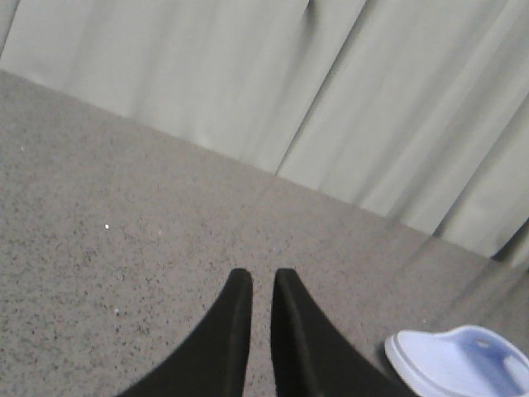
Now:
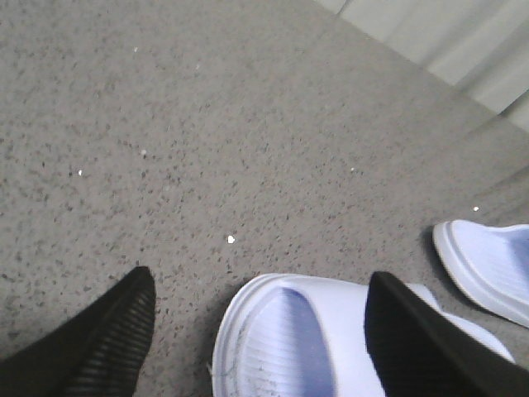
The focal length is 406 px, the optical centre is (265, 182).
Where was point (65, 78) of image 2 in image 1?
[50, 259]
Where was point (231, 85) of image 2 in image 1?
[188, 243]
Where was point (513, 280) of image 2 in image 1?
[468, 383]
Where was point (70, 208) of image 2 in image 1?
[56, 367]
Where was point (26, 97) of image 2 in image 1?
[19, 278]
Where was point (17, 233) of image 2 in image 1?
[13, 393]
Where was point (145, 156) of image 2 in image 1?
[117, 314]
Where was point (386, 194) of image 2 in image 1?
[337, 318]
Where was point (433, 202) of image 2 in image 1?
[383, 320]
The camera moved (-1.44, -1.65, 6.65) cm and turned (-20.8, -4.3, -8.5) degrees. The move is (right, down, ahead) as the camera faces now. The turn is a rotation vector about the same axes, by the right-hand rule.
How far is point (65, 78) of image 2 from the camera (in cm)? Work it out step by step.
In image 1: (50, 259)
Lens distortion: small
Without the rotation = (50, 259) rotated by (20.8, 4.3, 8.5) degrees = (88, 80)
Parallax in x = 88 - 65 = 23 px
Pixels from centre = 88 - 265 = -177 px
Depth = (focal length * move right - pixels from centre * move ahead) / parallax = (406 * (-1.44) - (-177) * 6.65) / 23 = (-584.64 - (-1177.05)) / 23 = 592.41 / 23 = 25.8 cm
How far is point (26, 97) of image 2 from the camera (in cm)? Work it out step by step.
In image 1: (19, 278)
Lens distortion: small
Without the rotation = (19, 278) rotated by (20.8, 4.3, 8.5) degrees = (60, 95)
Parallax in x = 60 - 26 = 34 px
Pixels from centre = 60 - 265 = -205 px
Depth = (focal length * move right - pixels from centre * move ahead) / parallax = (406 * (-1.44) - (-205) * 6.65) / 34 = (-584.64 - (-1363.25)) / 34 = 778.61 / 34 = 22.9 cm
